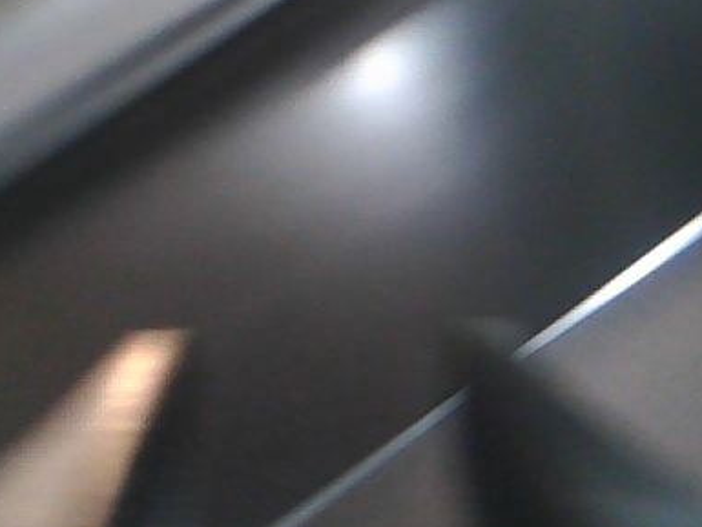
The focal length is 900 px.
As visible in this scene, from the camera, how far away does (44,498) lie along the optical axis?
0.290ft

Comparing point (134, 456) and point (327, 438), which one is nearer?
point (134, 456)

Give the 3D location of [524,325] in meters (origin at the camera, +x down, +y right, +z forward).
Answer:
(0.015, 0.043, 0.229)

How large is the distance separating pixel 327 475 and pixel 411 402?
0.98 inches

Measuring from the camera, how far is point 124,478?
0.086 m

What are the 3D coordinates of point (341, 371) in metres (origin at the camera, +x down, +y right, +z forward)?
(0.027, -0.003, 0.231)

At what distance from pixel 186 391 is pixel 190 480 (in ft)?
0.113

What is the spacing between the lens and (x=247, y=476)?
0.210 metres

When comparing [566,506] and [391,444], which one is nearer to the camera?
[566,506]

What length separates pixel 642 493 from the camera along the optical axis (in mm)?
78

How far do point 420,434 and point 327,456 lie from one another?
0.022m

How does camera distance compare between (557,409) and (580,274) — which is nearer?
(557,409)

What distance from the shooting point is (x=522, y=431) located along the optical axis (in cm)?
9.2

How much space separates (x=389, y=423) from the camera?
0.694 ft

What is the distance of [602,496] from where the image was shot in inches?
3.17

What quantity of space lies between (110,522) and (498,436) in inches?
1.47

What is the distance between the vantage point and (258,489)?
0.209 metres

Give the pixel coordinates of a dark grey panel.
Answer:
[358, 199]
